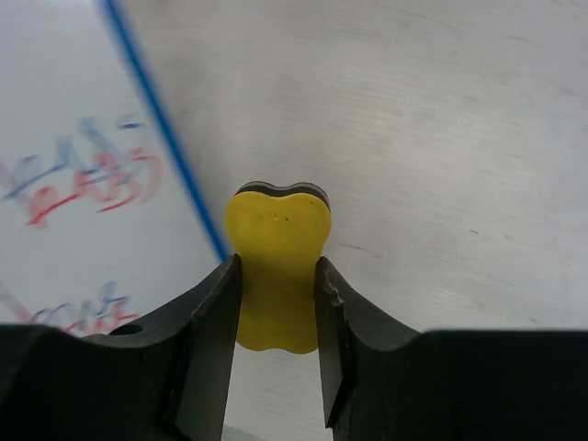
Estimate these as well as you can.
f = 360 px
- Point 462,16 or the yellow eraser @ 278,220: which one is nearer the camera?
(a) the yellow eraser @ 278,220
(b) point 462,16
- (a) the yellow eraser @ 278,220
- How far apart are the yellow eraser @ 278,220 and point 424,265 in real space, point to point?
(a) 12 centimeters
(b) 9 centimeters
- (a) 12 centimeters
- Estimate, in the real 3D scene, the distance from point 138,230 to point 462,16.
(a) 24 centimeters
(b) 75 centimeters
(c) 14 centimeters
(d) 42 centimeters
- (a) 24 centimeters
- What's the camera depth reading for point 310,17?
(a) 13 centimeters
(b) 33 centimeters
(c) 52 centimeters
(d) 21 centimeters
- (d) 21 centimeters
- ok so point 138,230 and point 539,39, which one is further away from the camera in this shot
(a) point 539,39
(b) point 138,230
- (b) point 138,230
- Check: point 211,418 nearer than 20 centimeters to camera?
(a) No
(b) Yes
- (b) Yes
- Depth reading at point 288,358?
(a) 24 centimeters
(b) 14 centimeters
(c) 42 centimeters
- (a) 24 centimeters
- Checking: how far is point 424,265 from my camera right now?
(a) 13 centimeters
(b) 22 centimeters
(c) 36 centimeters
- (b) 22 centimeters
